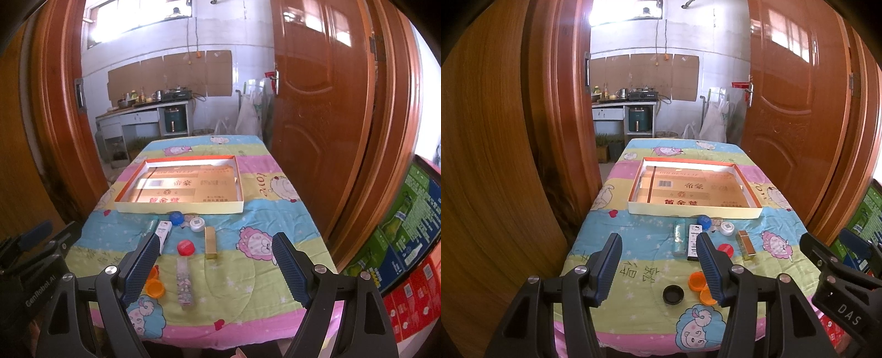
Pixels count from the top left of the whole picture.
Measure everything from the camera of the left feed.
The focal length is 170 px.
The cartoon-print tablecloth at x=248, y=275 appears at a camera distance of 24.0 centimeters.
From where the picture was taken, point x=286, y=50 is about 68.9 centimeters away.
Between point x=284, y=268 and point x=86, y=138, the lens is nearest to point x=284, y=268.
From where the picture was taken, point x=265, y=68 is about 179.1 centimeters away.
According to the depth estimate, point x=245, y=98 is 163.0 centimeters from the camera.
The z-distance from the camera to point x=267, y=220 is 33.8 centimeters.
